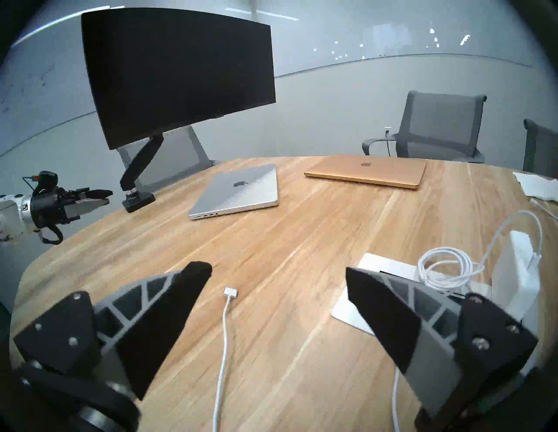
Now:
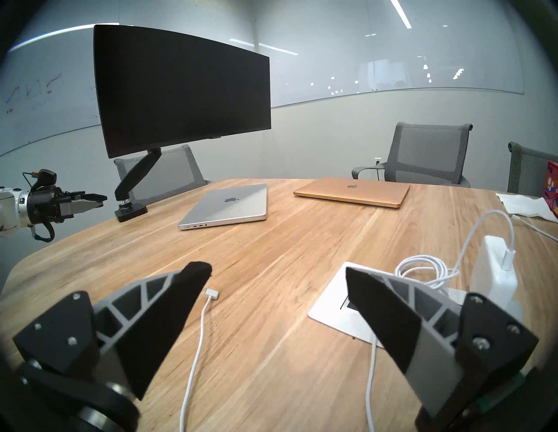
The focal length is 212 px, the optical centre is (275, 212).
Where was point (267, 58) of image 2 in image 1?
[268, 27]
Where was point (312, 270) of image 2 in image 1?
[331, 263]
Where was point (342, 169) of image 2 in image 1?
[351, 141]
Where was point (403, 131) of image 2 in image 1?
[415, 100]
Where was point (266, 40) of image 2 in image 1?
[265, 6]
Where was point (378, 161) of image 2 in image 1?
[387, 131]
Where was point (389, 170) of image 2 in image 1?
[401, 142]
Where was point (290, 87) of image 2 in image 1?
[292, 54]
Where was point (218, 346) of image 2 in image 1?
[243, 350]
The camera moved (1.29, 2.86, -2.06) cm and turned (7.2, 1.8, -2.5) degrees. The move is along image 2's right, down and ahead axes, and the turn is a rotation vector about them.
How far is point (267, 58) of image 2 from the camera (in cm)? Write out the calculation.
Same point in image 1: (268, 27)
Lens distortion: too large to triangulate
Depth by eye ≈ 97.9 cm
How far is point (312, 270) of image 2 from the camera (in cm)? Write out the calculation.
Same point in image 1: (331, 263)
Lens distortion: small
With the camera's turn undone = (331, 263) rotated by (-7.2, -1.8, 2.5) degrees = (323, 294)
Disparity in y = 294 - 270 = 24 px
Pixels from centre = 294 - 212 = 82 px
Depth = (focal length × move down - pixels from centre × move ahead) / disparity = (212 × 2.86 - 82 × (-2.06)) / 24 = (606.32 - (-168.92)) / 24 = 775.24 / 24 = 32.3 cm
